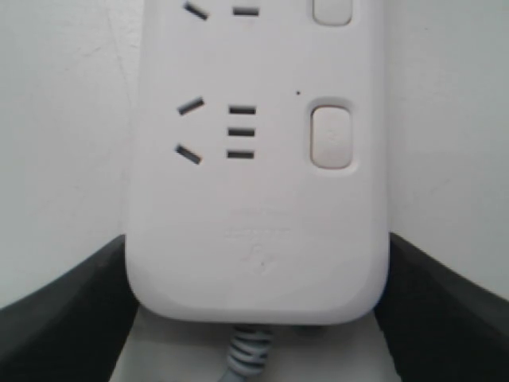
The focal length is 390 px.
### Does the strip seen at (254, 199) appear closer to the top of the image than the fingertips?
yes

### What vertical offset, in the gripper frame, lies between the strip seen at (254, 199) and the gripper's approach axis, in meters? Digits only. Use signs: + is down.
-0.030

